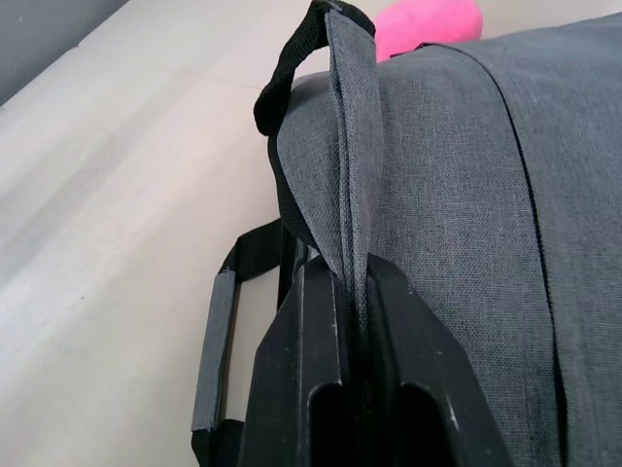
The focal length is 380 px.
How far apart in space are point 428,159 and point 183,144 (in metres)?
0.298

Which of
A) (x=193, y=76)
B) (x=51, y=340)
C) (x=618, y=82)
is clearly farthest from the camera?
(x=193, y=76)

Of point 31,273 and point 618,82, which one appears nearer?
point 618,82

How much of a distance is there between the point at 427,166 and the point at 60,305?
304 mm

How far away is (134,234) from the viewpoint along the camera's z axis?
0.316 m

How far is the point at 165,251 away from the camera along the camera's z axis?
295 mm

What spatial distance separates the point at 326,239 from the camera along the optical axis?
8.6 centimetres

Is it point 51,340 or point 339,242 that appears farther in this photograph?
point 51,340

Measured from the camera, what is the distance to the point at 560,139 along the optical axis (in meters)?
0.121

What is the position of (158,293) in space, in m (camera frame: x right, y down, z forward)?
(-0.110, 0.043, 0.275)

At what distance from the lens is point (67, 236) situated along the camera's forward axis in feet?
1.121

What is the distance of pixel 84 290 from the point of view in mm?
299

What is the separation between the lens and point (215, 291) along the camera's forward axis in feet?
0.826

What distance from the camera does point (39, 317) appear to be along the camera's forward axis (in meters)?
0.297

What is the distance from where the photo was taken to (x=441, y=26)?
0.275 meters

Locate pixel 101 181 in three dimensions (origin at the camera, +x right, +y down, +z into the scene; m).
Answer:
(-0.206, -0.051, 0.372)

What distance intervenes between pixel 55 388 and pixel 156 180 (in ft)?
0.593

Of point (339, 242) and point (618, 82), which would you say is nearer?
point (339, 242)

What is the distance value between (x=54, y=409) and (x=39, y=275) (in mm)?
129

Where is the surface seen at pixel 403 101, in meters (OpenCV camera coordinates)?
(0.034, -0.047, 0.137)

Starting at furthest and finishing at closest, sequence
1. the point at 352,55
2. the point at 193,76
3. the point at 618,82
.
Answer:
1. the point at 193,76
2. the point at 618,82
3. the point at 352,55

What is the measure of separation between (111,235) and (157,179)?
0.210 ft

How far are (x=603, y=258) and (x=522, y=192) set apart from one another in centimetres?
2.6
